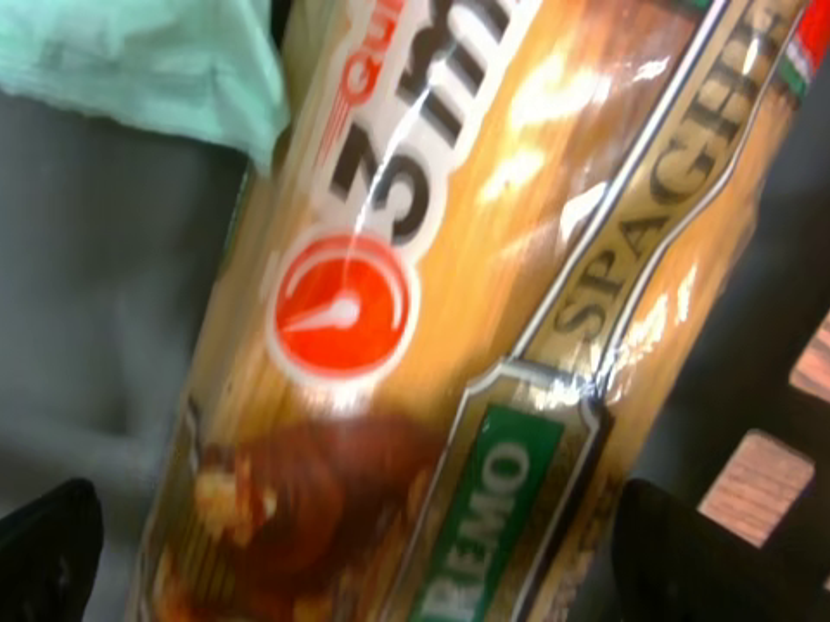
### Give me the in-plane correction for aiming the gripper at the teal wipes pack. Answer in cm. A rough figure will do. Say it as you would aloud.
Three centimetres to the left, seven centimetres up

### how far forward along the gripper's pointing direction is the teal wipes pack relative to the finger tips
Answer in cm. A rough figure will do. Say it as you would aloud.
Three centimetres

